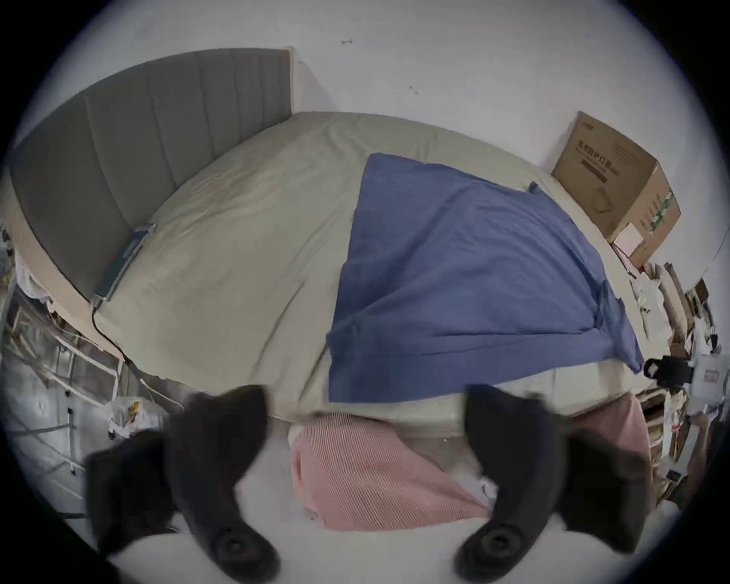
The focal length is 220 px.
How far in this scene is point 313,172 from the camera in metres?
0.367

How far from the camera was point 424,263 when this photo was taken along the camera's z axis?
0.256 m

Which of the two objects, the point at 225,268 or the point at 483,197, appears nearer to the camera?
the point at 225,268

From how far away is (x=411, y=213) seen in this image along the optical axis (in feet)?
1.032

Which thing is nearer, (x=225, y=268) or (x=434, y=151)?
(x=225, y=268)

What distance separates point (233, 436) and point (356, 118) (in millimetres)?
1026

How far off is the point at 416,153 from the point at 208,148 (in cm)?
56.8

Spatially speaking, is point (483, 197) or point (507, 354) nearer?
point (507, 354)

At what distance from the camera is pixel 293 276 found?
0.741 feet

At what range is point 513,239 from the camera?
0.322m

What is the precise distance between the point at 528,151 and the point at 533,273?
3.665 ft

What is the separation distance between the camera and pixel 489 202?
0.385m

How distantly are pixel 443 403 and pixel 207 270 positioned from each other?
0.964 ft

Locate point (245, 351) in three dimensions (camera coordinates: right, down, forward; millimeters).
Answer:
(-109, 54, 173)

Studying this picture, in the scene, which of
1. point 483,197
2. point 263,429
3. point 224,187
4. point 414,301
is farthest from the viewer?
point 483,197

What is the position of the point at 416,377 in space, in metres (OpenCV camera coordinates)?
(0.043, 0.072, 0.171)

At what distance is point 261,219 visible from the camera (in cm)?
27.8

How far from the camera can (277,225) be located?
27.2cm

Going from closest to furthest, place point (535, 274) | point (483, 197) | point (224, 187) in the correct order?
point (535, 274), point (224, 187), point (483, 197)

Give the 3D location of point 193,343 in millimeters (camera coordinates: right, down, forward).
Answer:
(-171, 51, 168)

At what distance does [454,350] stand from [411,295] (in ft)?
0.239

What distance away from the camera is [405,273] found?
0.797ft

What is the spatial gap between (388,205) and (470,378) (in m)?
0.267
